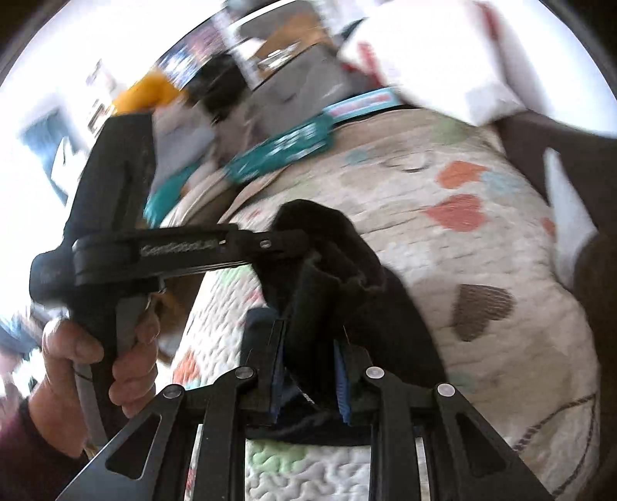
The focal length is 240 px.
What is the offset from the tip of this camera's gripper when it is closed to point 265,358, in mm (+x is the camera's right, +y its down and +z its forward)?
(-17, 0, -42)

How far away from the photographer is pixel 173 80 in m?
0.676

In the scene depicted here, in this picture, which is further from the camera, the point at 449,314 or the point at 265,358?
the point at 449,314

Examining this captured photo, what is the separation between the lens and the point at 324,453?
0.170 m

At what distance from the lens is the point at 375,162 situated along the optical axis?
48.3 cm

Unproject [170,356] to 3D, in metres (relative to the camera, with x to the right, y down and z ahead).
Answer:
(-0.586, 0.400, 0.860)

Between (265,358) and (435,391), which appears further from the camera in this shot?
(265,358)

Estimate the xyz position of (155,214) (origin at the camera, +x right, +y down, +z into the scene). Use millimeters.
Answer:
(-512, -173, 682)

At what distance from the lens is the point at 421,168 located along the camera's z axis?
39.7 centimetres

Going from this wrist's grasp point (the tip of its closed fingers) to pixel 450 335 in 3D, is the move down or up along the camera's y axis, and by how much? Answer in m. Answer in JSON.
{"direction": "down", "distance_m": 0.036}

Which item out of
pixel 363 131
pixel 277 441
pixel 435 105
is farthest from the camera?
pixel 363 131

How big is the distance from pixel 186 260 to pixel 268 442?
214 mm

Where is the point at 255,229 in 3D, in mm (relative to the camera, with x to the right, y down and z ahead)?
(-106, -77, 501)

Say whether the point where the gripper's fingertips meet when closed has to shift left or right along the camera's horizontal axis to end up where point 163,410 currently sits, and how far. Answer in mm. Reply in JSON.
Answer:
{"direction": "left", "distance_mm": 45}

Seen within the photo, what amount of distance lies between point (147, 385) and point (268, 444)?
0.150 metres

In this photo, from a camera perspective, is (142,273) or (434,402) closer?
(434,402)

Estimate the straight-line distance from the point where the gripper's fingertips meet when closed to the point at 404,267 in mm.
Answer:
208

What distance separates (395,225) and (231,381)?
330 millimetres

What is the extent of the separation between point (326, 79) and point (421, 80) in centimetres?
33.3

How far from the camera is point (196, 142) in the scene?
75.0 centimetres

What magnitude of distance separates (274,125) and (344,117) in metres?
0.302

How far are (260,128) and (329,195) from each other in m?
0.541

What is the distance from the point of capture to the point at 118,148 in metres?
0.088

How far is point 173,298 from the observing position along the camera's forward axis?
95.8cm

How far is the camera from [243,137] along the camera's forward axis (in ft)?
2.670

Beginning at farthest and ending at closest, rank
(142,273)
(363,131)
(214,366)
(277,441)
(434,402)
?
(363,131) > (214,366) > (277,441) > (142,273) > (434,402)

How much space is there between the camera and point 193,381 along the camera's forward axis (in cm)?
29.1
